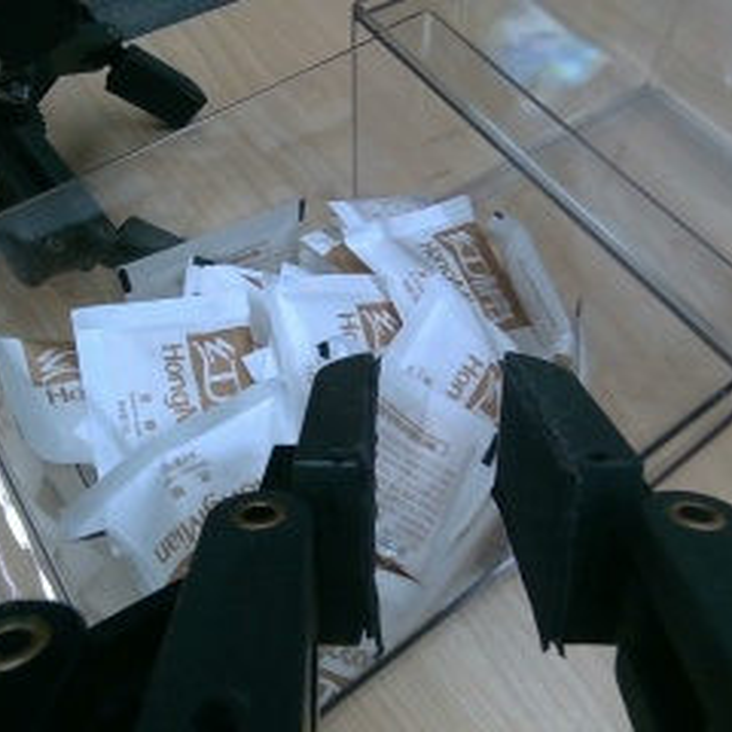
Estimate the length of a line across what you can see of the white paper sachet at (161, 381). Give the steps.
Actual size ≈ 4.3 cm
Endpoints: (86, 392), (246, 370)
Size in the image = √((246 − 86)² + (392 − 370)²) = 162 px
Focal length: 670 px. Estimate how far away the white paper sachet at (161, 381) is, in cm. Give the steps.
Distance from the camera = focal length × actual size / size in the image = 670 × 4.3 / 162 = 17.8 cm
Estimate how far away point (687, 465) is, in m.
0.247
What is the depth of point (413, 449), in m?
0.181
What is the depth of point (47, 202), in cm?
18.4
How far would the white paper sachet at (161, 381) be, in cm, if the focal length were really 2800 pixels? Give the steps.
Distance from the camera = focal length × actual size / size in the image = 2800 × 4.3 / 162 = 74.3 cm
